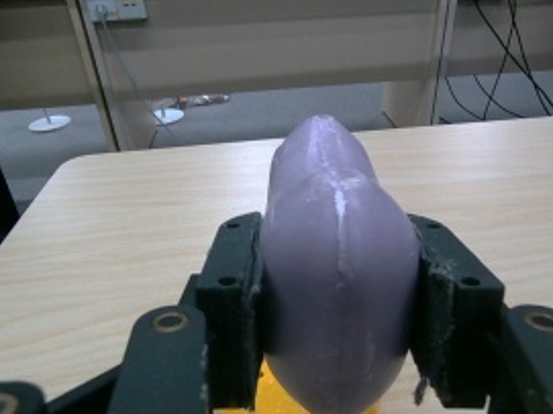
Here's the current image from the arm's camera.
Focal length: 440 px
When the surface at (262,270) and the surface at (13,368) are compared by camera distance, the farther is the surface at (13,368).
The depth of the surface at (364,33) is 170 cm.
A string stretched from the surface at (184,341) to the surface at (13,368) would measure 21 cm.
The straight-line distance between the surface at (262,270) and the surface at (364,33) is 179 cm.
The distance from the camera to the surface at (311,62) is 177 cm.
Ranking the surface at (184,341) and the surface at (549,300) by depth, the farther comes out as the surface at (549,300).
From where the picture was taken, the surface at (239,11) is about 167 cm away.
